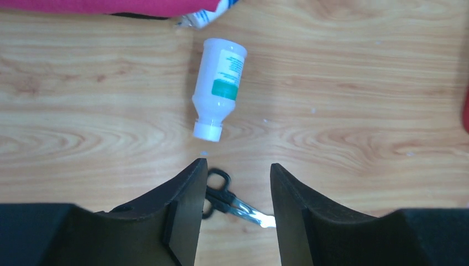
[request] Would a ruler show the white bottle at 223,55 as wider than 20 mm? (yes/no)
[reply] Yes
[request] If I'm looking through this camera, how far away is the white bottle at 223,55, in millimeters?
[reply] 230 mm
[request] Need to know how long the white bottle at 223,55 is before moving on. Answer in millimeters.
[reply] 99 mm
